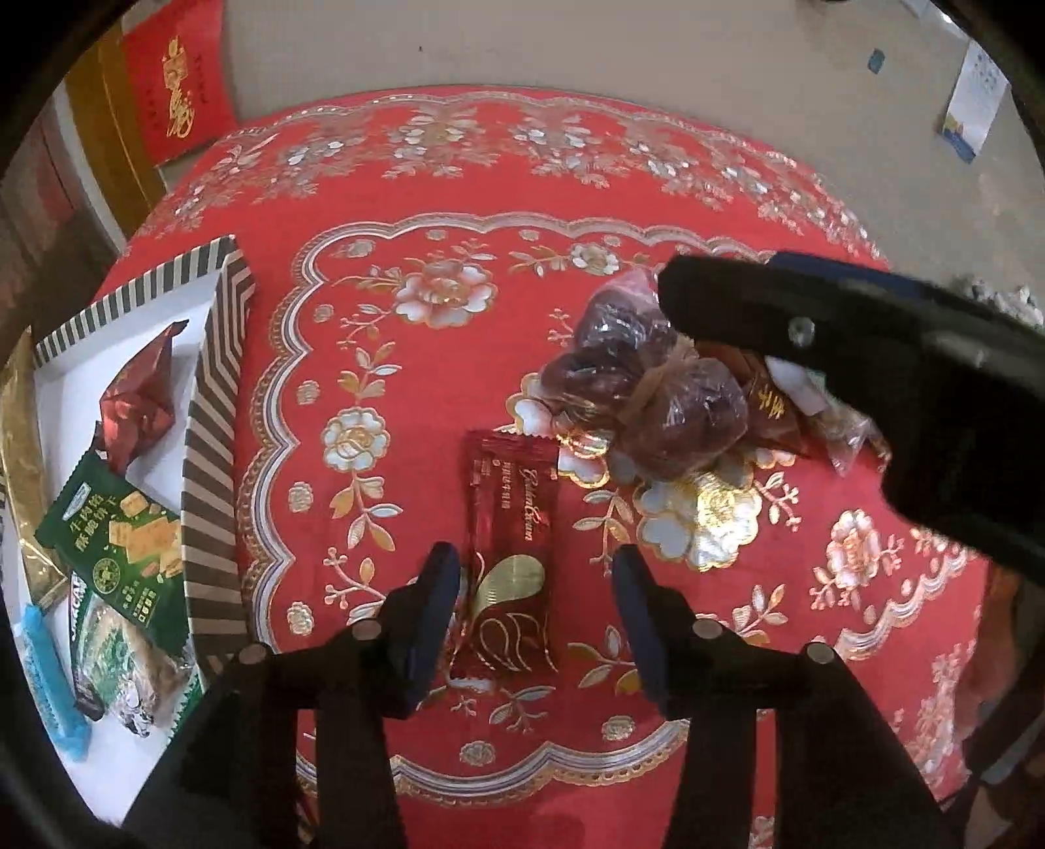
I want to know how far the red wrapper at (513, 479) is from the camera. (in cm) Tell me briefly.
The depth is 14.3 centimetres.
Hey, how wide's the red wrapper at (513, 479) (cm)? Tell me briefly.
2.9 centimetres wide.
